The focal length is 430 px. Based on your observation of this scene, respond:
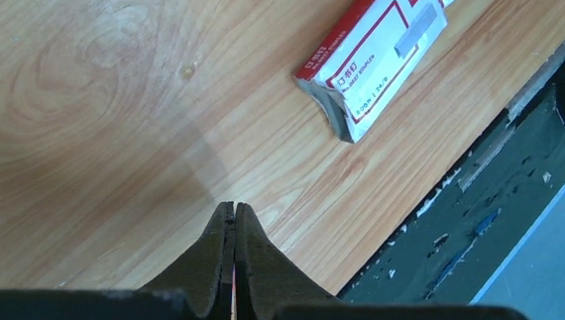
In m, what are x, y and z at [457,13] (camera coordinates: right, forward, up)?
(0.082, 0.212, 0.070)

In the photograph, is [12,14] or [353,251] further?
[353,251]

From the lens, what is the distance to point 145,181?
0.14 meters

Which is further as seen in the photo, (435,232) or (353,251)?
(435,232)

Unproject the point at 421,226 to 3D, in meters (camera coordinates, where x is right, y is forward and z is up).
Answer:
(0.078, 0.251, -0.038)

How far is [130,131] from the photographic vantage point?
0.425 ft

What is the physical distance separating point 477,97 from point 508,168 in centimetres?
7.0

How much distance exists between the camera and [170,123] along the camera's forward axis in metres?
0.14

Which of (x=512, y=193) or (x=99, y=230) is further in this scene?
(x=512, y=193)

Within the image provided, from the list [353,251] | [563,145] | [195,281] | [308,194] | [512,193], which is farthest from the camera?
[563,145]

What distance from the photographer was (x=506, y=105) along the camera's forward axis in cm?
27.1

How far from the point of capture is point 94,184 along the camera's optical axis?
0.419 ft

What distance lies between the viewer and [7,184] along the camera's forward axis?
0.11 meters

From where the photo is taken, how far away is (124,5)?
0.12 m

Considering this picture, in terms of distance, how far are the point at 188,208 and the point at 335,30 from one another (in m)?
0.09

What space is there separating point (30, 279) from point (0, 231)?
1.9cm

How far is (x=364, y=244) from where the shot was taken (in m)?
0.23

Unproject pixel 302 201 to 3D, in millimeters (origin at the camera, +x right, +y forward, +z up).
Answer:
(8, 188, -18)

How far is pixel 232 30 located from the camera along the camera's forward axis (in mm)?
141

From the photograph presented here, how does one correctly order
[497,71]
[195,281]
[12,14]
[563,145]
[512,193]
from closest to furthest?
1. [195,281]
2. [12,14]
3. [497,71]
4. [512,193]
5. [563,145]

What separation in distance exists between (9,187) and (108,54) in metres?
0.05

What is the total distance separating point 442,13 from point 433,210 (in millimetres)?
115

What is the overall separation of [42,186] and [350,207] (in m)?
0.14
